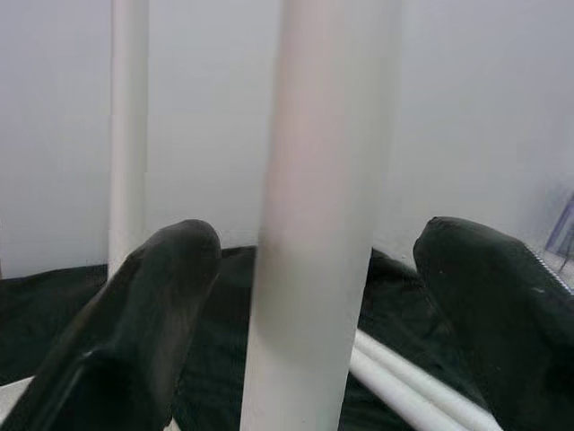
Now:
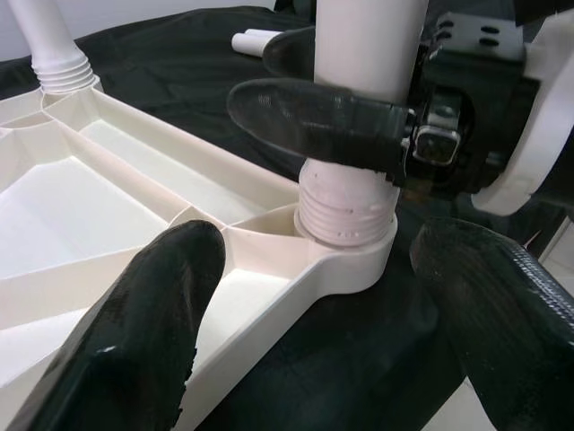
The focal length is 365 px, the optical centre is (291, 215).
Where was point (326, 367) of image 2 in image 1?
out of view
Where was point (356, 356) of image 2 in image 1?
out of view
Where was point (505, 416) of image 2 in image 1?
on the gripper
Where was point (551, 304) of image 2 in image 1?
on the gripper
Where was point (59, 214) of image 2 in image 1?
out of view
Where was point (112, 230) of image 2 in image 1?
out of view
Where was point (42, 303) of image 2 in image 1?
out of view
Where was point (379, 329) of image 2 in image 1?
out of view
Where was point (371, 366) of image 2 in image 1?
out of view
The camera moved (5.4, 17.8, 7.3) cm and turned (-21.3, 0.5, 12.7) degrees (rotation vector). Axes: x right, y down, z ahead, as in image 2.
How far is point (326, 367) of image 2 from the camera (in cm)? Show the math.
Match in image 1: out of view, so can't triangulate
Depth: about 18.5 cm
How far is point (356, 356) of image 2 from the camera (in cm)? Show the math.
Match in image 1: out of view, so can't triangulate
Depth: about 19.0 cm
